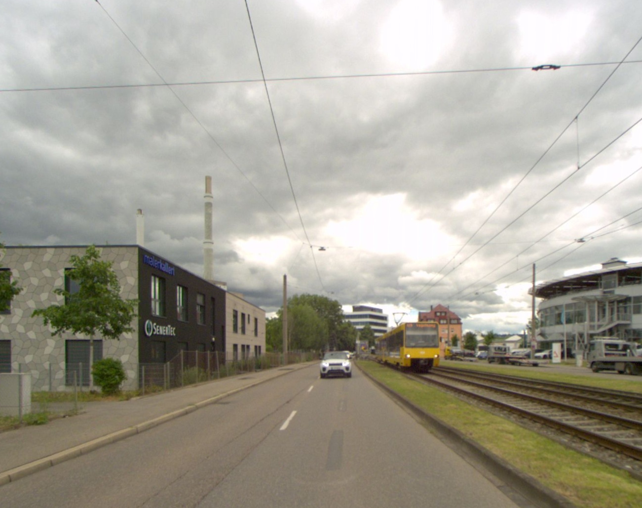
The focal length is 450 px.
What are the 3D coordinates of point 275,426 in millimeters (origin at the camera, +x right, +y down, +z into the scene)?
(-1068, 3958, 9855)

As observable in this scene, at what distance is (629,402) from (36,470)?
14375 mm

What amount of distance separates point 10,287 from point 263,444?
23.7 feet

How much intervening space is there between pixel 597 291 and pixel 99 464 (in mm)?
66094

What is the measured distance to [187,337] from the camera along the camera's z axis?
30.8m

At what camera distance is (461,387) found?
1758 cm

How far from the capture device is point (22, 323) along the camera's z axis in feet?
79.5

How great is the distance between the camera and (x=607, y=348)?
32770mm

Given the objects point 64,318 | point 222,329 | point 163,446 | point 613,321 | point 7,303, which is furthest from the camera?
point 613,321

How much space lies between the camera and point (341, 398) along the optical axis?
14408mm

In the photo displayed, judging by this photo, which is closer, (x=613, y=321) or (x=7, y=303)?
(x=7, y=303)

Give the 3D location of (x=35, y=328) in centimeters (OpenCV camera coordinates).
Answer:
(-1524, 407, 2416)

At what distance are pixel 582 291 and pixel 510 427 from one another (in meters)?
61.4

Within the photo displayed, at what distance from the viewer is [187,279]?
31676mm

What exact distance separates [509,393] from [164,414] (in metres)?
11.1

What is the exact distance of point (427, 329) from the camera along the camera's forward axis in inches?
1221

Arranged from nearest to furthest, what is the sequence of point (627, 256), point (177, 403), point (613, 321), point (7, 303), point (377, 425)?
point (377, 425)
point (7, 303)
point (177, 403)
point (613, 321)
point (627, 256)

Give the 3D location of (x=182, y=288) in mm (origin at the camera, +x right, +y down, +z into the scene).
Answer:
(-9577, 2571, 31828)

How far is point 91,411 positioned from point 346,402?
25.0ft

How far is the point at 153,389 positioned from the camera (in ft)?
52.4

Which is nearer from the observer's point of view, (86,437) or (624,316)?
(86,437)

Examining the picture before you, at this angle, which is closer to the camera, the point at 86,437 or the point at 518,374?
the point at 86,437

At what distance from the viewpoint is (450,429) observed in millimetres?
7442
